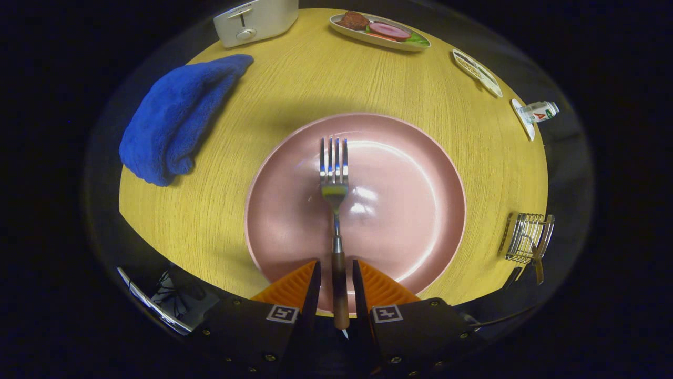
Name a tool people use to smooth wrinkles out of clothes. An iron
Tell me the distance from the viewpoint to the round wooden table at pixel [295, 89]. Round it. 6in
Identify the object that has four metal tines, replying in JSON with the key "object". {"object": "fork"}
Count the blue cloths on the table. There is one blue cloth on the table.
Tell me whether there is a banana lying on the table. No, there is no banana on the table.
